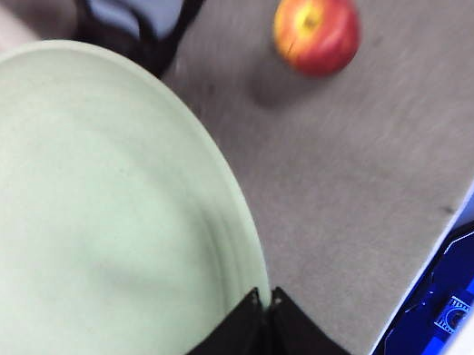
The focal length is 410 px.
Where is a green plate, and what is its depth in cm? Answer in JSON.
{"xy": [115, 244], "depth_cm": 17.2}
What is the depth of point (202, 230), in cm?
15.8
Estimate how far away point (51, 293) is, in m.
0.183
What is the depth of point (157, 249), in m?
0.167
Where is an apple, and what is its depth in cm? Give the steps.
Location: (317, 32)
Opposite edges: (274, 38), (360, 38)
Size in pixels = 360 − 274 = 86 px
Physical size ≈ 7.1 cm
Depth = focal length × physical size / size in pixels = 410 × 7.1 / 86 = 33.8 cm
